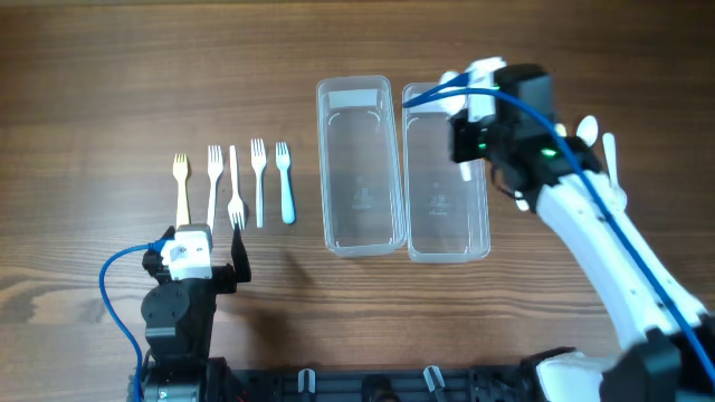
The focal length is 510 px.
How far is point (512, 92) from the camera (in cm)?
58.4
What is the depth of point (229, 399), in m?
0.713
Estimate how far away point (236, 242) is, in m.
0.742
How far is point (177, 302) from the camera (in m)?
0.596
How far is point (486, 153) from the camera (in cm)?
67.4
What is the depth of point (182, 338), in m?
0.598
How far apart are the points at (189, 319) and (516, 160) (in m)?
0.422
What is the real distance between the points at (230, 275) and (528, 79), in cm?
46.2
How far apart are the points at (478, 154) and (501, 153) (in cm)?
8.5
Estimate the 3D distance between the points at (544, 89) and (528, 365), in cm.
37.9
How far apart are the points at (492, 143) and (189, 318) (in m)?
0.431
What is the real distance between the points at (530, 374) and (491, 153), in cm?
31.2
